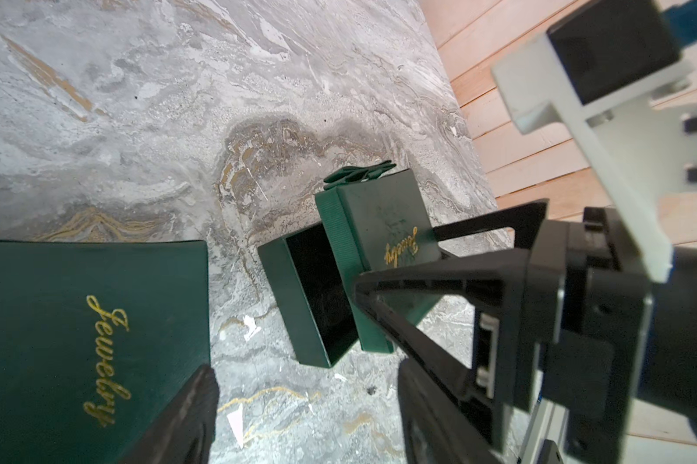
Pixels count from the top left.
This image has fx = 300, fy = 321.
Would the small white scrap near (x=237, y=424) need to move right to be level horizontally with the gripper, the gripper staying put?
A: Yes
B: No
A
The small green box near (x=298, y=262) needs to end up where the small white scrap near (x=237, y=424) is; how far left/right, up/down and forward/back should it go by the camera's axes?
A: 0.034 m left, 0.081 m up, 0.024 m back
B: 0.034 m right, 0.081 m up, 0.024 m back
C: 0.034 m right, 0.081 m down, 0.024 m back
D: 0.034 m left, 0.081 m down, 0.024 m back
D
